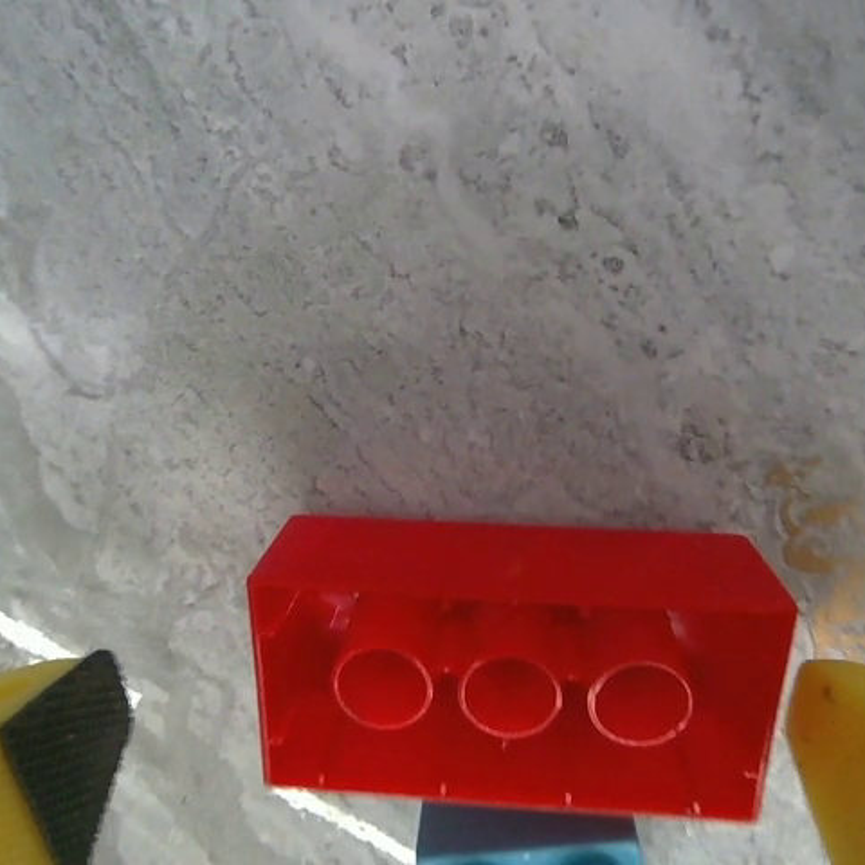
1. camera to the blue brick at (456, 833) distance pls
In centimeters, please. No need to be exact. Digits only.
10
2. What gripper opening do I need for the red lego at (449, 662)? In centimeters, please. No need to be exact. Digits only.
4
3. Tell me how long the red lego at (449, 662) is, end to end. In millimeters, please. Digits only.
66
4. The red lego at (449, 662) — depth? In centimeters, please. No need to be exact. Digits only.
9
